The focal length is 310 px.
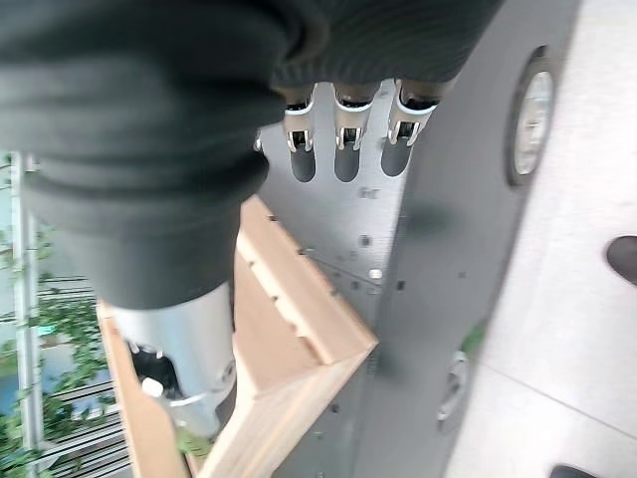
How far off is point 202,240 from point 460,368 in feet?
2.202

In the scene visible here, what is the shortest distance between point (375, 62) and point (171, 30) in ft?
0.191

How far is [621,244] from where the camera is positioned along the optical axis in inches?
19.72

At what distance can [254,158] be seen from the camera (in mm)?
63

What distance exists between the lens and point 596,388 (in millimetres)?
540

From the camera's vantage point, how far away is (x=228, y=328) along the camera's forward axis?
86mm

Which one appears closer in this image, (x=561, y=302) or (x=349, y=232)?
(x=349, y=232)

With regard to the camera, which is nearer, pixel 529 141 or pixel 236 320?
pixel 236 320

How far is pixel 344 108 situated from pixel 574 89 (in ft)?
2.166

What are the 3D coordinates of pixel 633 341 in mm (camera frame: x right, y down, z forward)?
(539, 142, 506)

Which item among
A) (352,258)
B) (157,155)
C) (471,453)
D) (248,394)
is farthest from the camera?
(471,453)

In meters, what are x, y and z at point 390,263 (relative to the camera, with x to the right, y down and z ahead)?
(0.081, 0.008, 0.291)

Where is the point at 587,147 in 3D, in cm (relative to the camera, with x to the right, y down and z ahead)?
(49.5, -18.5, 54.5)

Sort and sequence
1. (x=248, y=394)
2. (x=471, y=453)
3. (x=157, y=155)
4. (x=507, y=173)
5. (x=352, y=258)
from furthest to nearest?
(x=471, y=453), (x=507, y=173), (x=352, y=258), (x=248, y=394), (x=157, y=155)

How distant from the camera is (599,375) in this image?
0.537 metres

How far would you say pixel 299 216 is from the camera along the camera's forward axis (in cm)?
36.9

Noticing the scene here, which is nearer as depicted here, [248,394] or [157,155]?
[157,155]

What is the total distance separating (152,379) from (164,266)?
37 mm

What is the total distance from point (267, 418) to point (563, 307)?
0.605 meters

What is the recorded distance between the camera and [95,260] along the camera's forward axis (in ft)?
0.198

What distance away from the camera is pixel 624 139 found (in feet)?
1.678

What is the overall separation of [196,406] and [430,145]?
0.289m

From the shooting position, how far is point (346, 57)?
78 millimetres
